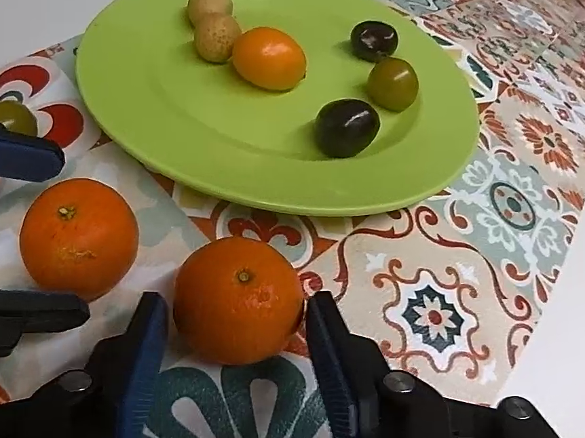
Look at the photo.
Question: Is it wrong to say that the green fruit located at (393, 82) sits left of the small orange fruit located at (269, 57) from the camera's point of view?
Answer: Yes.

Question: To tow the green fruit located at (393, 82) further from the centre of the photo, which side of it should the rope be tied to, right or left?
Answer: Right.

